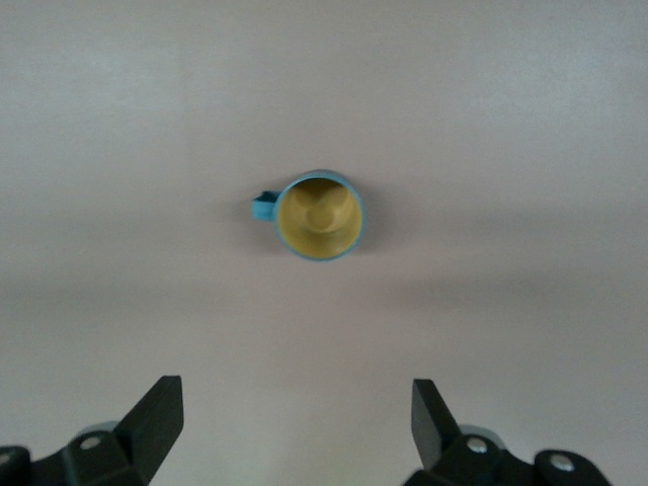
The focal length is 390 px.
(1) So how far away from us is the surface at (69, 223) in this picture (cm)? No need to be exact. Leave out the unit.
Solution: 46
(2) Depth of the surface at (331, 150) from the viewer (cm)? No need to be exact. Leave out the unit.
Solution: 43
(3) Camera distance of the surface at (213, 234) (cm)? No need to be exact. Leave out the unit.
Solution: 46
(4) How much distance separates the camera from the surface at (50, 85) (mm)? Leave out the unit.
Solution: 417
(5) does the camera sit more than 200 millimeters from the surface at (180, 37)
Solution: yes
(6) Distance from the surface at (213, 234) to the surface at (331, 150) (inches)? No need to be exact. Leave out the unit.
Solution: 7
